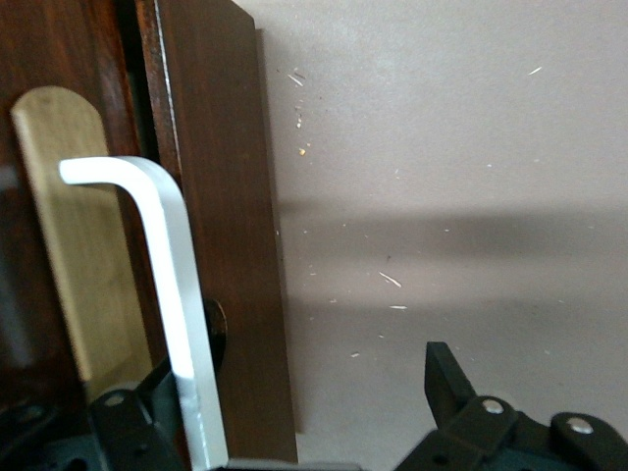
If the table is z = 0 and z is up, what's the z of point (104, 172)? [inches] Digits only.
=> 6.0
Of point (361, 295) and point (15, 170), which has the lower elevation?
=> point (361, 295)
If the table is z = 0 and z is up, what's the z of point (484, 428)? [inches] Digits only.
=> 6.7
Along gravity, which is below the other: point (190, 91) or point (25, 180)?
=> point (190, 91)
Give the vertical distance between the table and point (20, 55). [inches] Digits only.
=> 6.1
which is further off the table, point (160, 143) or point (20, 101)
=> point (20, 101)
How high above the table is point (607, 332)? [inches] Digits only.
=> 0.0
